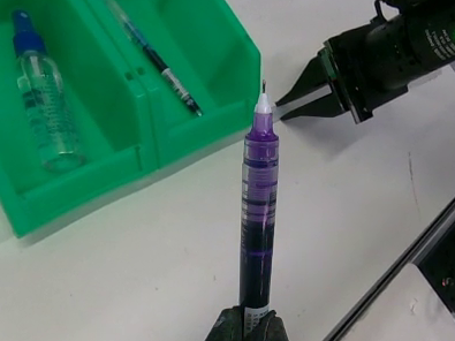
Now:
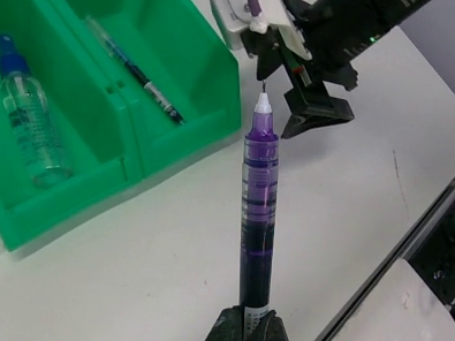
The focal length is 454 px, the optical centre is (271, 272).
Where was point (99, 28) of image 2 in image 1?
[119, 8]
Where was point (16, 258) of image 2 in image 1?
[24, 245]
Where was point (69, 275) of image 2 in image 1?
[77, 265]
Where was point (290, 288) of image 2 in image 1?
[299, 288]
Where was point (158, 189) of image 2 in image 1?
[171, 180]
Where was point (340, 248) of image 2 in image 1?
[351, 249]
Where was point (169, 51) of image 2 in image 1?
[190, 37]
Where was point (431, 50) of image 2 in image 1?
hidden
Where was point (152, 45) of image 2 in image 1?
[172, 30]
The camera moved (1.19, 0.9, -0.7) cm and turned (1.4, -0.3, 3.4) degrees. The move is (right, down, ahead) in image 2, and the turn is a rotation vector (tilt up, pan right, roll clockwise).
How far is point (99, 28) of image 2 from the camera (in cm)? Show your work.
In image 1: (119, 8)
Lens distortion: small
Corrected for the turn = (119, 8) rotated by (-1.4, 0.3, -3.4) degrees = (109, 32)
Disparity in x = 109 - 99 = 10 px
Pixels from centre = 109 - 271 = -162 px
Depth = (focal length * move right - pixels from centre * move ahead) / disparity = (454 * 1.19 - (-162) * (-0.7)) / 10 = (540.26 - 113.4) / 10 = 426.86 / 10 = 42.7 cm
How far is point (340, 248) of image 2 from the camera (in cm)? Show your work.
In image 1: (351, 249)
Lens distortion: small
Corrected for the turn = (351, 249) rotated by (-1.4, 0.3, -3.4) degrees = (352, 255)
Disparity in x = 352 - 340 = 12 px
Pixels from centre = 352 - 271 = 81 px
Depth = (focal length * move right - pixels from centre * move ahead) / disparity = (454 * 1.19 - 81 * (-0.7)) / 12 = (540.26 - (-56.7)) / 12 = 596.96 / 12 = 49.7 cm
